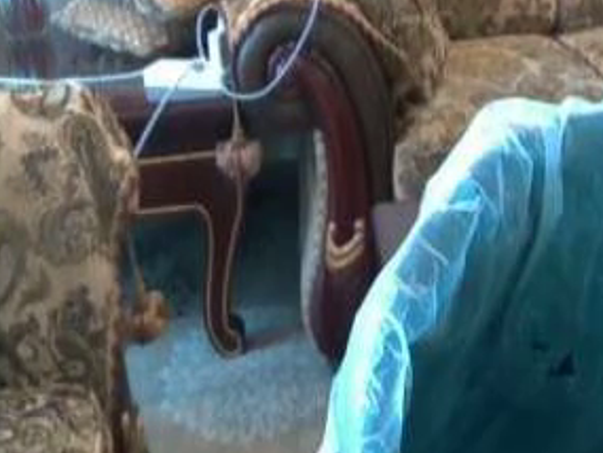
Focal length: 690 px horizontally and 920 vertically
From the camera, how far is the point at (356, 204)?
55.4 in
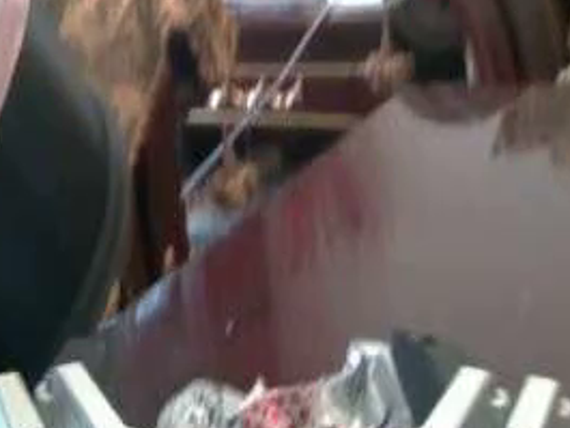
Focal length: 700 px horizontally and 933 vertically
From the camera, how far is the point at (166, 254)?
43.0 in
